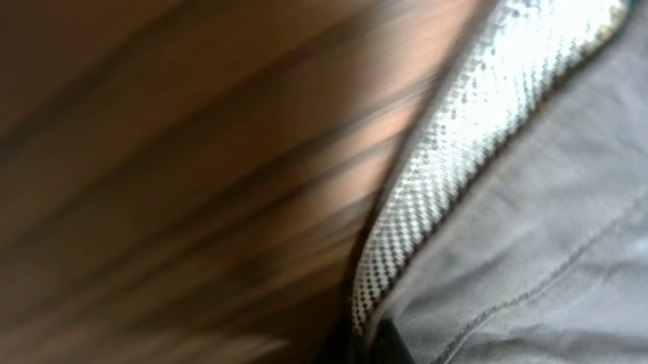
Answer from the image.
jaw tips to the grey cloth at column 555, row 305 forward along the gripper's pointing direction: 11mm
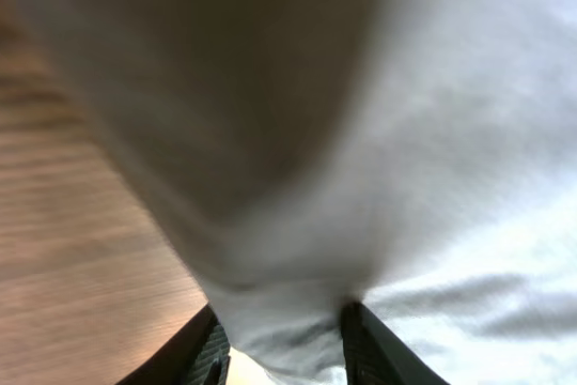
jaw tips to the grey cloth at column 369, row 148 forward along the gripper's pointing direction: 42mm
